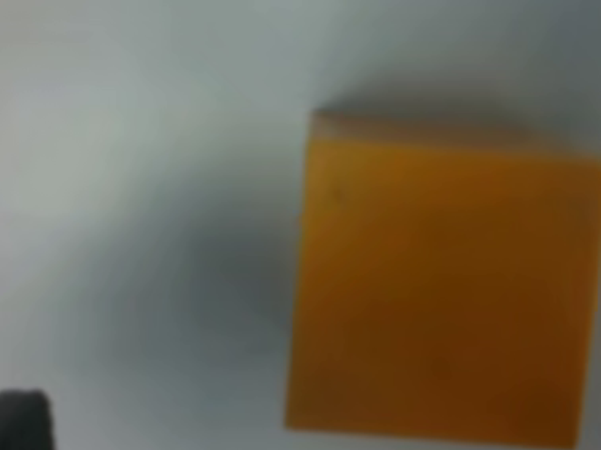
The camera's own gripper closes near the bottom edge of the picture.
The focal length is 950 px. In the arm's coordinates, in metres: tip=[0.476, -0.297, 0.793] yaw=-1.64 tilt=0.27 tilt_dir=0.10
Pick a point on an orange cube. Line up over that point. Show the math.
Orange cube: pixel (444, 288)
Where the gripper would land: (326, 404)
Offset right in the image: about 0.016 m
Offset up in the image: about 0.016 m
Image right, in the arm's axes = (cos(yaw), sin(yaw)) = (cos(-1.64), sin(-1.64)) = (-0.069, -0.998)
Image up, in the arm's axes = (-sin(yaw), cos(yaw)) = (0.998, -0.069)
Move = offset right * image right + offset up * image up = 0.016 * (-0.069, -0.998) + 0.016 * (0.998, -0.069) = (0.015, -0.017) m
Target = tip + move = (0.476, -0.297) + (0.015, -0.017) = (0.491, -0.314) m
Length of the move = sqrt(0.015^2 + (-0.017)^2) = 0.023 m
Already lined up (within 0.02 m)? 0.023 >= 0.02, so no
